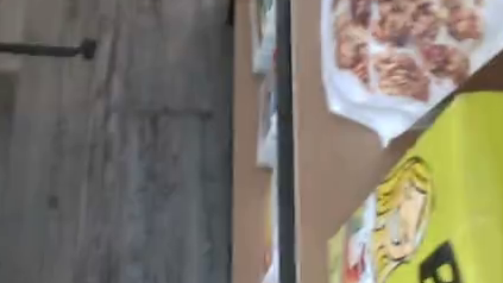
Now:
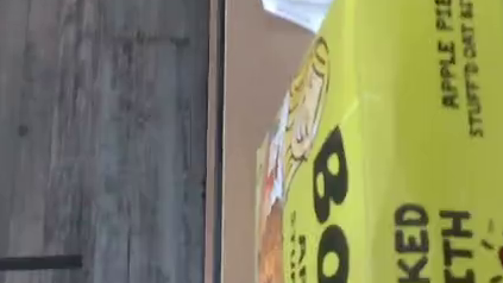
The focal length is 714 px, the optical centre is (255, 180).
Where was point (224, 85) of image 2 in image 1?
[295, 179]
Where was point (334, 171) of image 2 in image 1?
[447, 279]
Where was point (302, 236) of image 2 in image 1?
out of view
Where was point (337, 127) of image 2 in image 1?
[448, 241]
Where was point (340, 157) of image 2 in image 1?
[454, 268]
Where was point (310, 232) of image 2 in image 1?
out of view
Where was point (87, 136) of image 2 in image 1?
[115, 206]
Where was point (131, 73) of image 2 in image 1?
[157, 145]
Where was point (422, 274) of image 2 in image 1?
out of view
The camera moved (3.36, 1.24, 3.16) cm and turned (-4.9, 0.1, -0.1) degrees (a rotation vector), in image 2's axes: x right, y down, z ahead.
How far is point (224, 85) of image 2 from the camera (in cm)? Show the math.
Same point in image 1: (295, 179)
Lens distortion: small
With the camera's turn undone = (295, 179) rotated by (4.9, -0.1, 0.1) degrees = (294, 118)
Parallax in x = 294 − 224 = 70 px
Pixels from centre = 294 − 255 = 39 px
Depth = (focal length × move right − pixels from centre × move ahead) ÷ parallax = (714 × 3.36 − 39 × 3.16) ÷ 70 = (2399.04 − 123.24) ÷ 70 = 2275.8 ÷ 70 = 32.5 cm
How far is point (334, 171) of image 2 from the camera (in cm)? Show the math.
Same point in image 1: (447, 279)
Lens distortion: small
With the camera's turn undone = (447, 279) rotated by (4.9, -0.1, 0.1) degrees = (444, 218)
Parallax in x = 444 − 334 = 110 px
Pixels from centre = 444 − 255 = 189 px
Depth = (focal length × move right − pixels from centre × move ahead) ÷ parallax = (714 × 3.36 − 189 × 3.16) ÷ 110 = (2399.04 − 597.24) ÷ 110 = 1801.8 ÷ 110 = 16.4 cm
